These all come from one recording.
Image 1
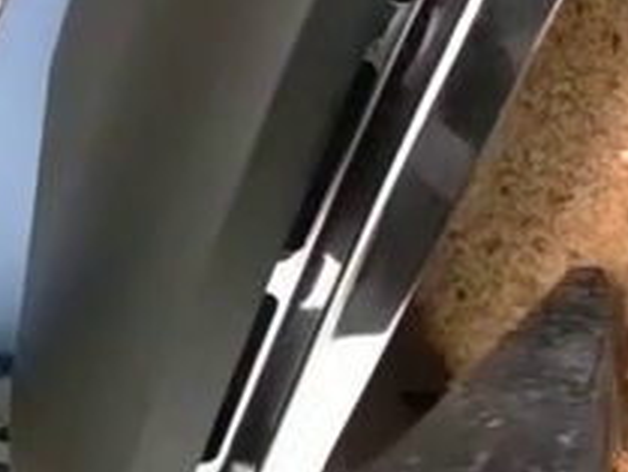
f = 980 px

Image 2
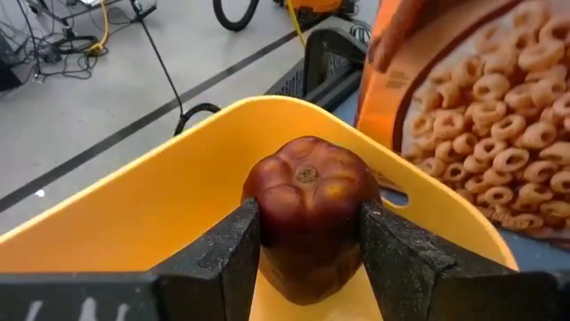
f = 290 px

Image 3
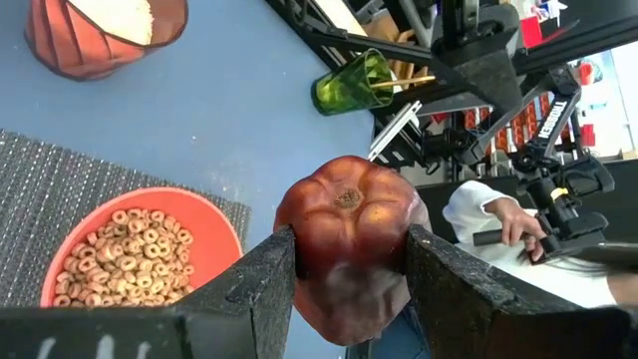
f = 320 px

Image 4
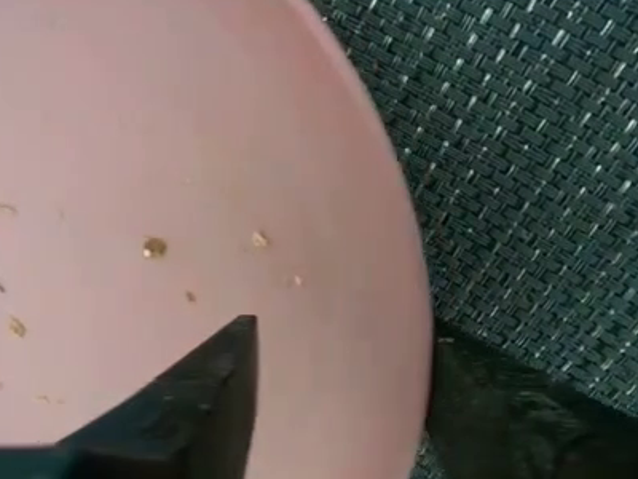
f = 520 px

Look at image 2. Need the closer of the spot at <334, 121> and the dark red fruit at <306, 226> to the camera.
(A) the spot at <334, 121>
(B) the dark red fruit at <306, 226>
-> B
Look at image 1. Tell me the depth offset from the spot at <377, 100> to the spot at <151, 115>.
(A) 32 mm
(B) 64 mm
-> A
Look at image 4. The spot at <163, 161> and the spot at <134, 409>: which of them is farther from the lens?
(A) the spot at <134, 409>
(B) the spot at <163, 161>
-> B
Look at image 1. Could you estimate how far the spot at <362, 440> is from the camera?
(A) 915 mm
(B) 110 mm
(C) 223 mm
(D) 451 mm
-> B
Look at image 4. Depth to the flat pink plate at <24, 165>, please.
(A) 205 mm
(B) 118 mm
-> B
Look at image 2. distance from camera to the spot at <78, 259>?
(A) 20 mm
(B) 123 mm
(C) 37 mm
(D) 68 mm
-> B
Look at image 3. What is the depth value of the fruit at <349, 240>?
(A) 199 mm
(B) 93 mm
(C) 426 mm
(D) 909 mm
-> B
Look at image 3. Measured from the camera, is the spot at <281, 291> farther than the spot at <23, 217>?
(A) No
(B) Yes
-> A
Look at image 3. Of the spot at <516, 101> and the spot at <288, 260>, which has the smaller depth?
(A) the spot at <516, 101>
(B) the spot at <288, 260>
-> B
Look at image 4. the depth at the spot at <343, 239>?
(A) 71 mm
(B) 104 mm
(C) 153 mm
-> B
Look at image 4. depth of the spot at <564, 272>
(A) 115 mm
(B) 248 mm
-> A
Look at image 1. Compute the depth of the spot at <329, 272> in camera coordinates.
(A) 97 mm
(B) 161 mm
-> A
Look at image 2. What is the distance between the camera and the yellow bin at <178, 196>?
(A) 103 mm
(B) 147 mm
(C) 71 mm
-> B
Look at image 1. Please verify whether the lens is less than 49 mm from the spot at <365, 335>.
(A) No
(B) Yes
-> A
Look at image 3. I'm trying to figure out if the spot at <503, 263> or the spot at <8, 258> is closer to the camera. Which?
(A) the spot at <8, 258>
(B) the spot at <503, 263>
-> A
